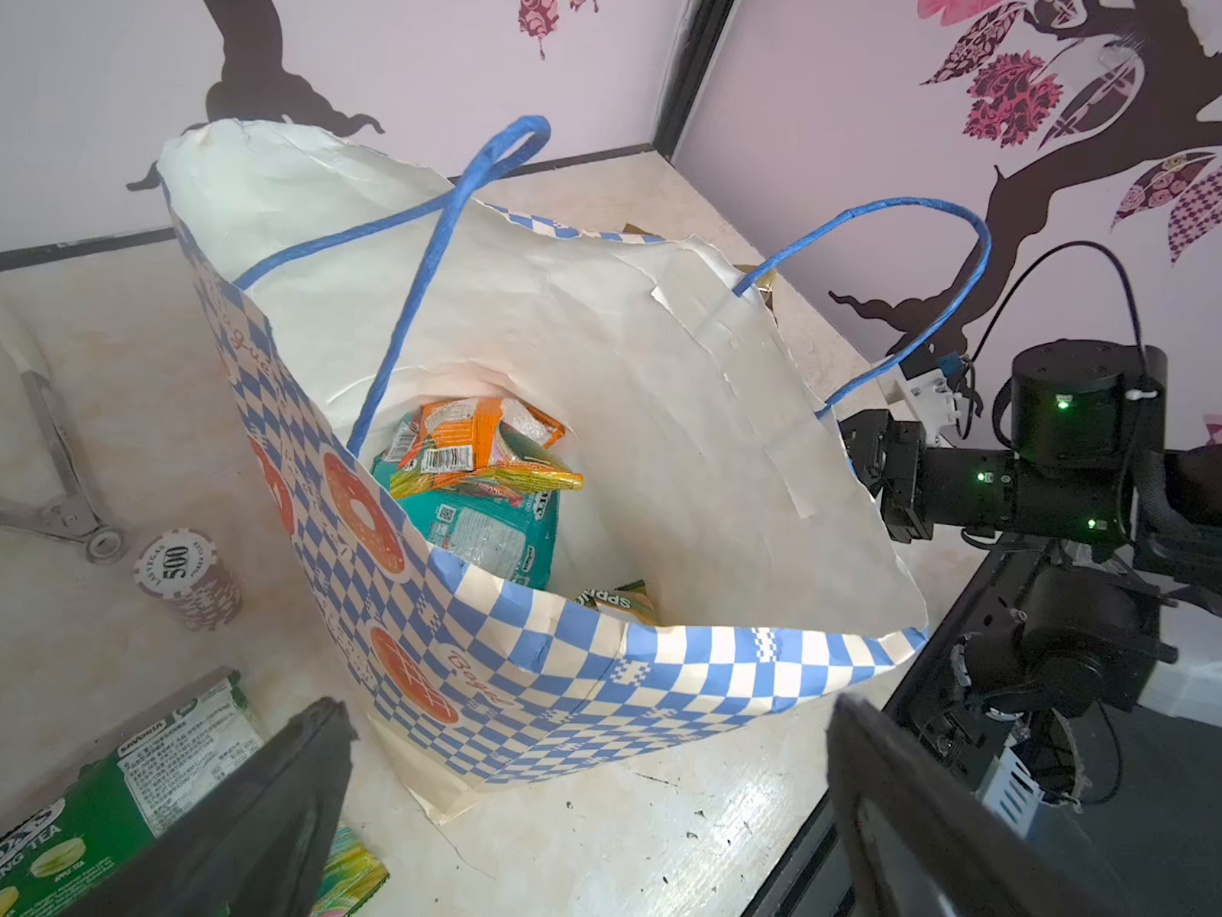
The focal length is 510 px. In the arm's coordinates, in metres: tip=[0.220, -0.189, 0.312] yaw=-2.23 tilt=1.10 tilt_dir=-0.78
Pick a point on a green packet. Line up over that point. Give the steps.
Green packet: at (129, 794)
Where the gripper would land: (471, 804)
Gap right in the image ≈ -0.181 m
Gap up in the image ≈ 0.003 m
Image right, in the arm's axes = (cos(yaw), sin(yaw)) = (cos(-2.23), sin(-2.23)) = (-0.612, -0.790)
Image up, in the arm's axes = (-sin(yaw), cos(yaw)) = (0.790, -0.612)
Move = gap right × image right + gap up × image up = -0.181 × (-0.612, -0.790) + 0.003 × (0.790, -0.612) = (0.113, 0.141) m
New position = tip + move = (0.220, -0.189) + (0.113, 0.141) = (0.333, -0.048) m
Distance to move = √(0.113² + 0.141²) = 0.181 m
Lined up already (within 0.02 m)? 0.181 ≥ 0.02, so no
